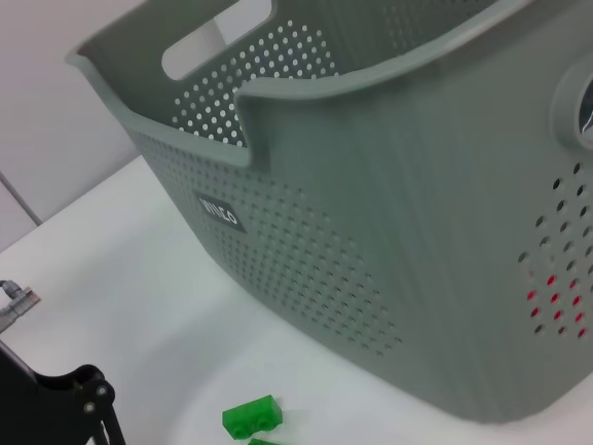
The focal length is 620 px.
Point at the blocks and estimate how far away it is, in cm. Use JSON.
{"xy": [252, 416], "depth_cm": 35.9}
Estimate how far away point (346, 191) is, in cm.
22.9
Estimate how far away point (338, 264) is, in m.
0.280
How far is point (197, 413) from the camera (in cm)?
39.9
